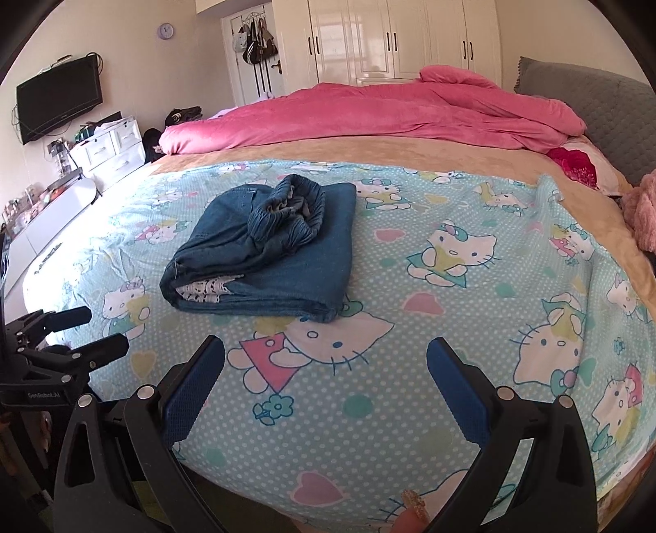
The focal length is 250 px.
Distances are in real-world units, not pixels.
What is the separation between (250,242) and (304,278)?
62mm

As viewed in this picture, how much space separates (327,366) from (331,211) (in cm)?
18.9

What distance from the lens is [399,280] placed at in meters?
0.228

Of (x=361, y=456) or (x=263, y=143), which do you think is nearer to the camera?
(x=361, y=456)

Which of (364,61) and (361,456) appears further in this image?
(364,61)

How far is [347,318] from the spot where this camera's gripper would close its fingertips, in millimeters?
69

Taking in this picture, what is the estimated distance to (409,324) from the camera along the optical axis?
187mm

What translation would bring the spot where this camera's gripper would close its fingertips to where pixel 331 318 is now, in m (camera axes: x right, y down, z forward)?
(0.003, 0.001, 0.063)

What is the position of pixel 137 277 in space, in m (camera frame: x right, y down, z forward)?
(-0.265, 0.010, 0.283)

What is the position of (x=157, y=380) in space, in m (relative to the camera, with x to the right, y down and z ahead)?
(-0.151, 0.099, 0.172)

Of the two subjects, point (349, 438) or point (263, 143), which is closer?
point (349, 438)

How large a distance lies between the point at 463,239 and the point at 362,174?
0.770 feet

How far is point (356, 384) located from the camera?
6.08 inches

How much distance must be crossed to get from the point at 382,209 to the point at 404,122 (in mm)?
544

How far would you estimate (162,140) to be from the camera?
86.8 cm

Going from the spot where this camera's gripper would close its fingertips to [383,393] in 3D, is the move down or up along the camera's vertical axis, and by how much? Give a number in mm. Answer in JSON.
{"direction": "down", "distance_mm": 45}

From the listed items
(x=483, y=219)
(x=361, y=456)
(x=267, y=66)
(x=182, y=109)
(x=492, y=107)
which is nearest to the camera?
(x=361, y=456)

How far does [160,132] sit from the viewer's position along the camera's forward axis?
1.624 metres

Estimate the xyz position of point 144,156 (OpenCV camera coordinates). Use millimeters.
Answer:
(-1398, -876, 1415)

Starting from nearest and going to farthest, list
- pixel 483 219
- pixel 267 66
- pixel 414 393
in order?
pixel 414 393 < pixel 483 219 < pixel 267 66

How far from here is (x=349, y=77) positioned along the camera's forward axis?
6.716 feet

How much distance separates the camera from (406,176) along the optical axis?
0.410m

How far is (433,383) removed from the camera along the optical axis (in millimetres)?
146

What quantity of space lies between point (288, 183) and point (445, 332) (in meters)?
0.214

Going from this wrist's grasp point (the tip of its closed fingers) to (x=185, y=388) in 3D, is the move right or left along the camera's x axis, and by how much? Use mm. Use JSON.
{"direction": "left", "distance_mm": 51}

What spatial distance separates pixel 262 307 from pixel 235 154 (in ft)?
2.132

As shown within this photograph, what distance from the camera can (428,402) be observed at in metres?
0.137
